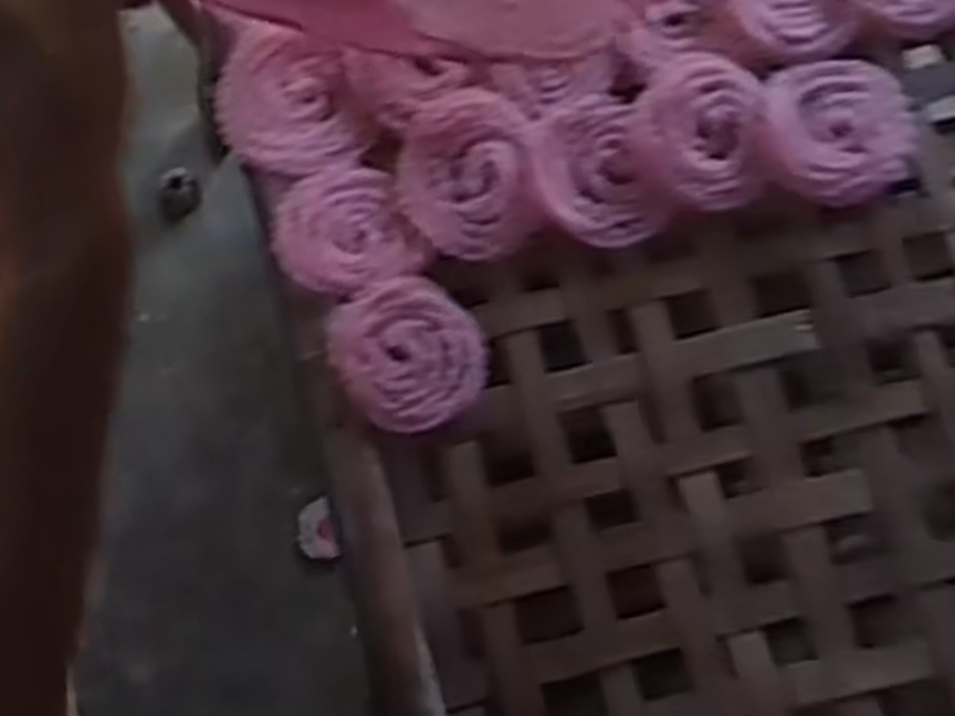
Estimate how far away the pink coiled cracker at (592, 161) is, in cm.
56.2
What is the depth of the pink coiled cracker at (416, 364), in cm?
54.2
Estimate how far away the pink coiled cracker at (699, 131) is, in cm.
56.3
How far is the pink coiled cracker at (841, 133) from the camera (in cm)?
56.4
